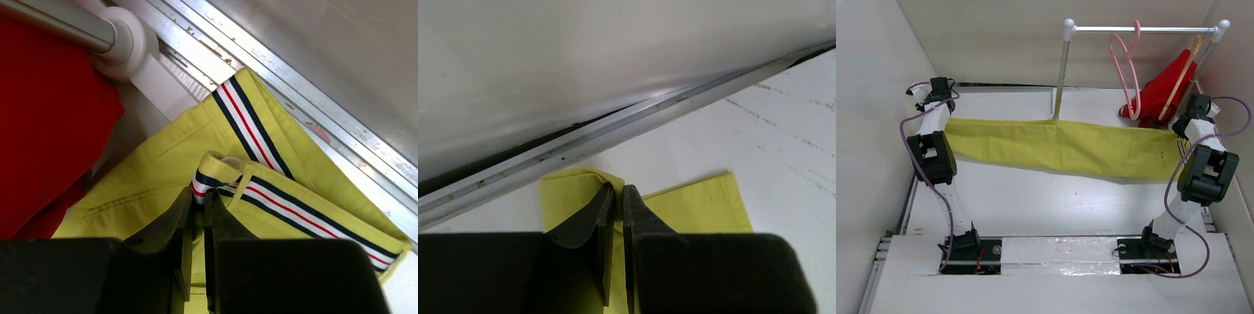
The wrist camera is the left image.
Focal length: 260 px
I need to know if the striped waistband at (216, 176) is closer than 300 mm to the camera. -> Yes
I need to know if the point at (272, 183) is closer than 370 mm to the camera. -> Yes
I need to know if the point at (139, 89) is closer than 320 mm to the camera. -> Yes
